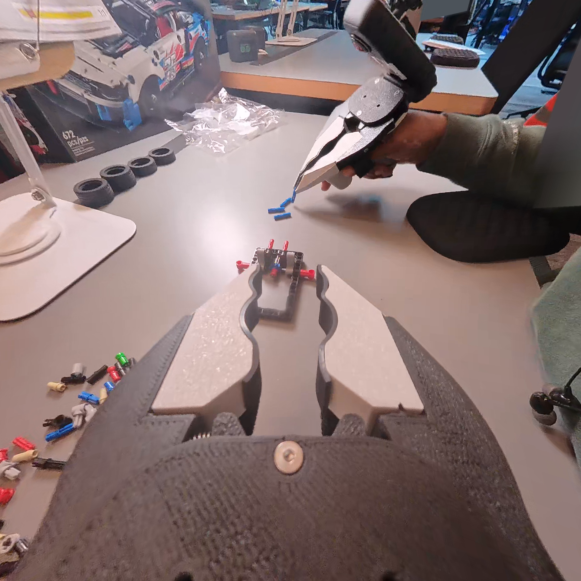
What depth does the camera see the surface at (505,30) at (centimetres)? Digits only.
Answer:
367.0
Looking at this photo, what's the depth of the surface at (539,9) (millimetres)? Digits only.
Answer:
778
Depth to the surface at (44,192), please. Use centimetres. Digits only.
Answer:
32.3
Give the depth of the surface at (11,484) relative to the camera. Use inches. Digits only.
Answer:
6.1
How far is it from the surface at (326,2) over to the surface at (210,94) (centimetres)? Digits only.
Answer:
582.5
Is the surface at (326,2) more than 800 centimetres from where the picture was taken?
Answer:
nope
